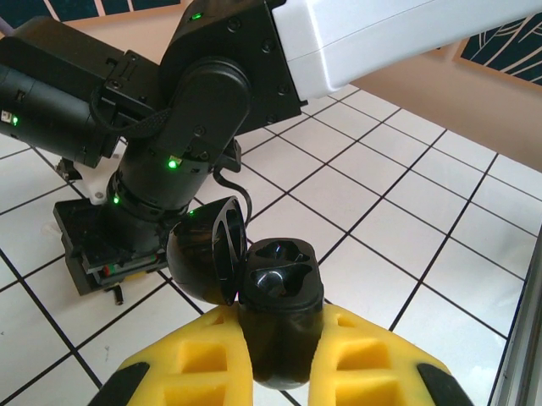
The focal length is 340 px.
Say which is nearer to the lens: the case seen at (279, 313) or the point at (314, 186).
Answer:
The nearer one is the case seen at (279, 313).
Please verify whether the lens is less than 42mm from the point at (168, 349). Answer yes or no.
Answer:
no
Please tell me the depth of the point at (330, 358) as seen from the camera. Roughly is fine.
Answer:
The point at (330, 358) sits about 6cm away.
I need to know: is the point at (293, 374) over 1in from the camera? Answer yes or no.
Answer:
yes
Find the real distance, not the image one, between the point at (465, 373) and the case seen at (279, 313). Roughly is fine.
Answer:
~34cm
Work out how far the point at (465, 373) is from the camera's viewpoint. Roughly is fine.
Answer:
Roughly 32cm from the viewpoint.
